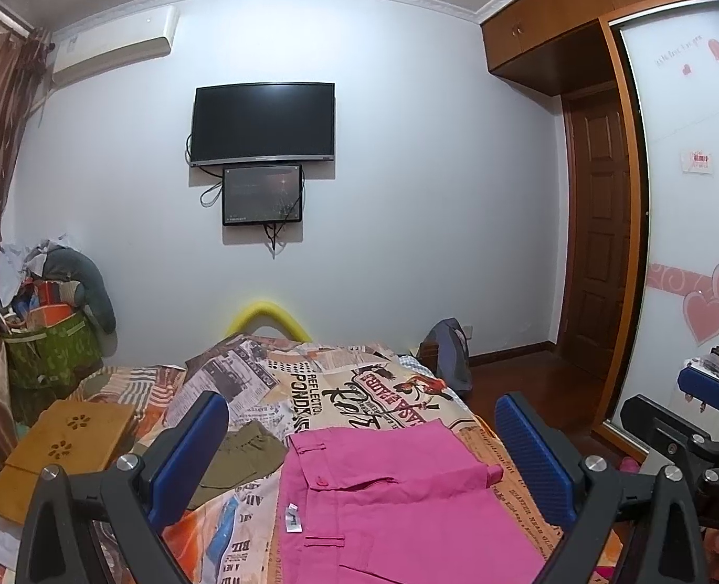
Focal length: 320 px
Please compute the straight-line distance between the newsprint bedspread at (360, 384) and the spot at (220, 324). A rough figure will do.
1.1 m

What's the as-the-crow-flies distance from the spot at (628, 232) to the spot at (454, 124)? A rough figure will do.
1.3 m

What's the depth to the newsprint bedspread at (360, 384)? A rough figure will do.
0.8 m

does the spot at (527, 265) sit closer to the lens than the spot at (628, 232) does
no

